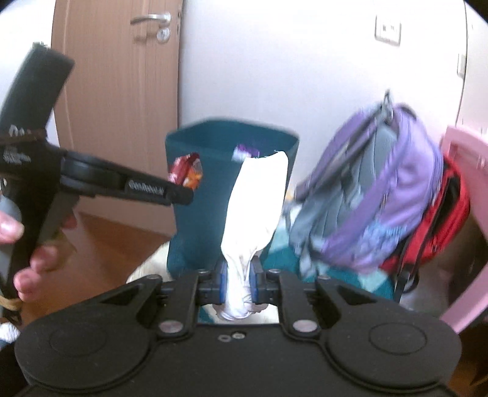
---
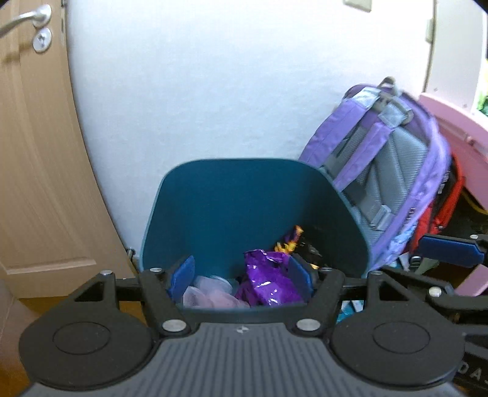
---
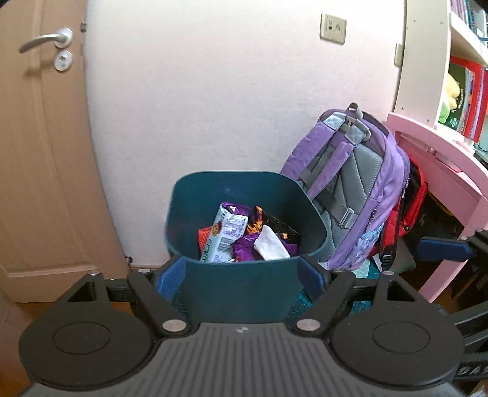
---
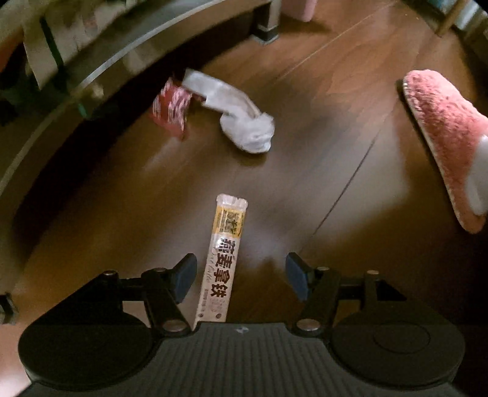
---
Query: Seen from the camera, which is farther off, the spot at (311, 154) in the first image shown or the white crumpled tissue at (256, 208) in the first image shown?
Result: spot at (311, 154) in the first image shown
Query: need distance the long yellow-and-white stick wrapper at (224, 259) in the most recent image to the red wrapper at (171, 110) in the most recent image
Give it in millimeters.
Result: 164
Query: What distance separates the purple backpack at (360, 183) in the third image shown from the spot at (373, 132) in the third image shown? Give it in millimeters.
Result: 116
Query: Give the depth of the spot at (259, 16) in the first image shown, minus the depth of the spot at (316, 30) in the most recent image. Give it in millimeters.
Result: 252
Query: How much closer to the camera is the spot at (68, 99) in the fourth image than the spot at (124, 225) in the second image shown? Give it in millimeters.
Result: 614
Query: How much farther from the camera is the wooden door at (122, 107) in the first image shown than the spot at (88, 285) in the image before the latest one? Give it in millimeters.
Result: 704
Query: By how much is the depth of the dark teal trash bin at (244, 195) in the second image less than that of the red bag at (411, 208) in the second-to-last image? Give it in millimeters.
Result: 158
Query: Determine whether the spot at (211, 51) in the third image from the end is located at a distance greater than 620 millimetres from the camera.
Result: no
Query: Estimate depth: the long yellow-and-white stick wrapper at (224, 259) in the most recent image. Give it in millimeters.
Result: 200
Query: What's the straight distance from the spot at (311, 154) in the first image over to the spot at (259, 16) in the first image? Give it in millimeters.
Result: 519
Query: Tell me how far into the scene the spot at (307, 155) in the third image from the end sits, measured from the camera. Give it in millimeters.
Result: 506
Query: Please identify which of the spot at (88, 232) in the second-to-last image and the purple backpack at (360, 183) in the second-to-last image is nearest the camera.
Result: purple backpack at (360, 183) in the second-to-last image
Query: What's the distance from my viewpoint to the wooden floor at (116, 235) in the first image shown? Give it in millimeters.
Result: 1082
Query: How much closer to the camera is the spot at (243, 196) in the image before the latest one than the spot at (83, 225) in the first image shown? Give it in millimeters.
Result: 647
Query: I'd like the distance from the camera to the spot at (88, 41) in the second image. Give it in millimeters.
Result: 349
